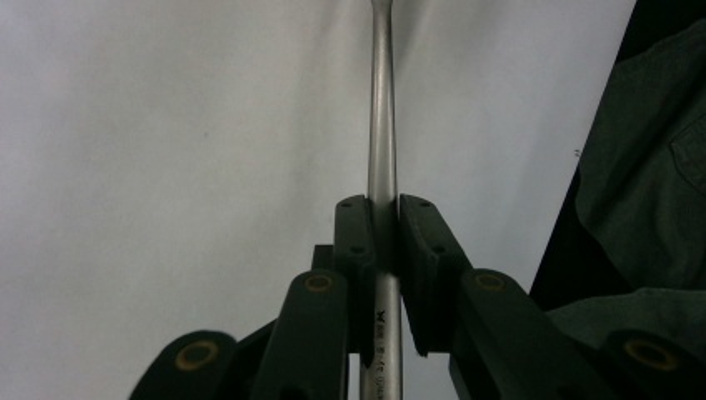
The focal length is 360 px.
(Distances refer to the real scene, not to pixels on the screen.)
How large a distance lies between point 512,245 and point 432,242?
0.294ft

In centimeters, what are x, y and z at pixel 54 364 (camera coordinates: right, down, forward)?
(-10.8, 5.9, 13.0)

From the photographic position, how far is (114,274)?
0.132 meters

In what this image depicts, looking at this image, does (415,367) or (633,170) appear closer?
(415,367)

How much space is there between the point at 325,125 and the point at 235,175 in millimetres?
39

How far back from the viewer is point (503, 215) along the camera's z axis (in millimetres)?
149

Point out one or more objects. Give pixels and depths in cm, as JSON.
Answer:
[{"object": "fork", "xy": [382, 125], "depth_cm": 9.0}, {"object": "white tabletop", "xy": [167, 125], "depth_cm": 13.4}]

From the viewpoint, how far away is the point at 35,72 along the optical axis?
129 millimetres

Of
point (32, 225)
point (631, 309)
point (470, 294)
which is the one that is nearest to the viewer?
point (470, 294)

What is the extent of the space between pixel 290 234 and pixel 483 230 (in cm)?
7.8

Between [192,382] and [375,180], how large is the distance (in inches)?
2.30

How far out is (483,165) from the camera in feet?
0.485

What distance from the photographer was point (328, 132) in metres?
0.140

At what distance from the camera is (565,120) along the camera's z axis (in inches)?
5.97

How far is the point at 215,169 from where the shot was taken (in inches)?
5.36

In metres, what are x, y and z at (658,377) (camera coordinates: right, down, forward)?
(0.042, 0.024, 0.049)

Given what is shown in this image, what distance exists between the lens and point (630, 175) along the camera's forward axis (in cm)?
19.7

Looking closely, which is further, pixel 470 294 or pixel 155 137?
pixel 155 137
